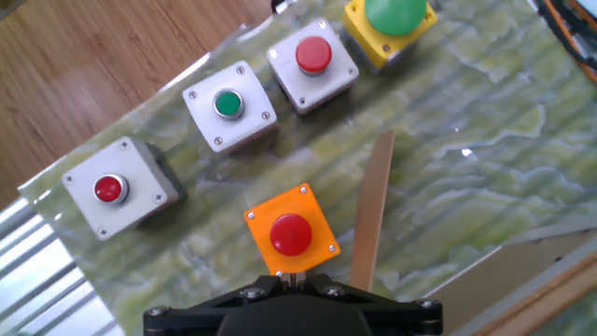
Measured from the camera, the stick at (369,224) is 40 centimetres away.
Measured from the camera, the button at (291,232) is 39 centimetres away.
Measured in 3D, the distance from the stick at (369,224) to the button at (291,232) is 7 centimetres.
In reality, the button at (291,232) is 4 centimetres wide.
